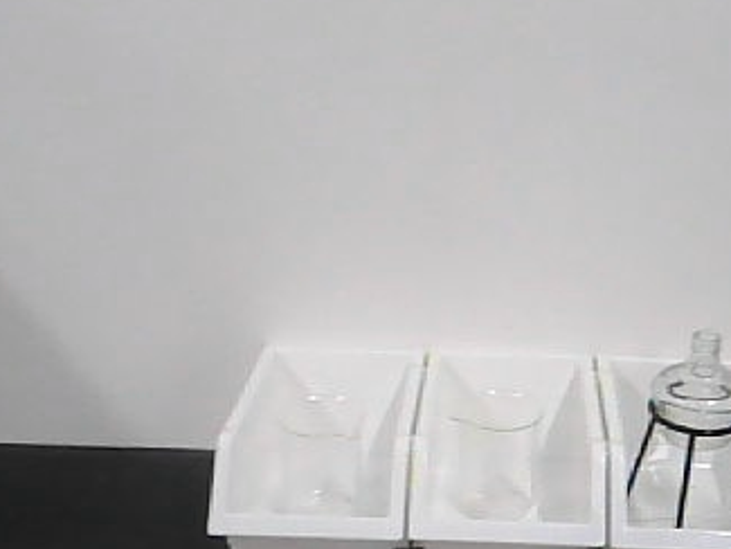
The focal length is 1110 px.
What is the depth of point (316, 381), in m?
1.073
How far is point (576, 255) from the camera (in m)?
1.011
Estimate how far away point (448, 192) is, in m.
0.998
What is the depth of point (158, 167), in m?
1.010
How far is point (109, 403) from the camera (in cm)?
111.2
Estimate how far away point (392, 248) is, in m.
1.027
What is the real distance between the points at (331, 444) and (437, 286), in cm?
18.3
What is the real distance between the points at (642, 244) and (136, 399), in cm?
51.7
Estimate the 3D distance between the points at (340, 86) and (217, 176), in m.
0.142
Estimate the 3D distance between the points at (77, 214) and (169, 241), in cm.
9.0
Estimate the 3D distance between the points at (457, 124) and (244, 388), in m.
0.333
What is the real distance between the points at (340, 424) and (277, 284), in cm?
14.8
